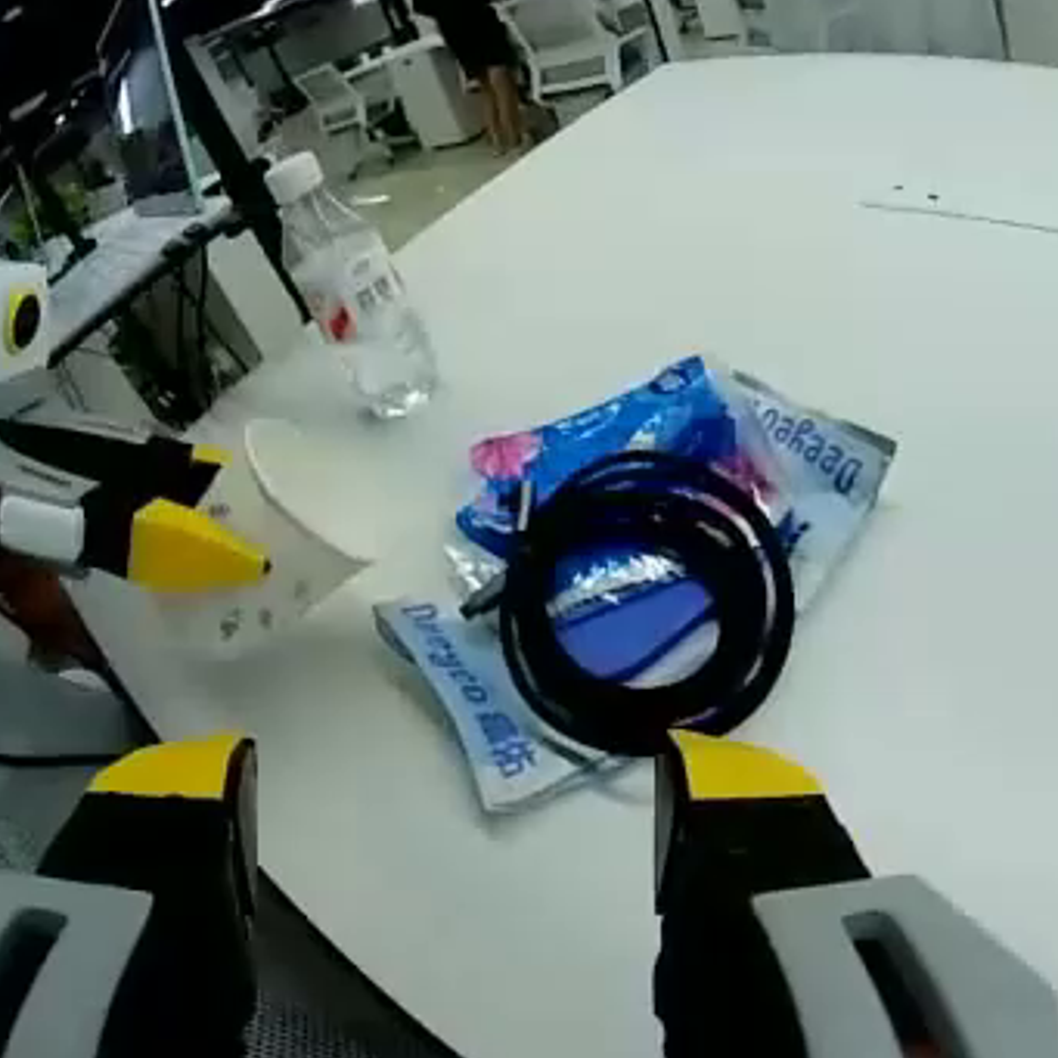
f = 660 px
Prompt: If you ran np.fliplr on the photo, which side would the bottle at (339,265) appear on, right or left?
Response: right

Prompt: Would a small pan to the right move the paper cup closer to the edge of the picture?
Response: yes

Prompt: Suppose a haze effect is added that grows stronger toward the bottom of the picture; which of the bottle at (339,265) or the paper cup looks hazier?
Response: the paper cup

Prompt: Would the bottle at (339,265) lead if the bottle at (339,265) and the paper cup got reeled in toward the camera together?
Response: no

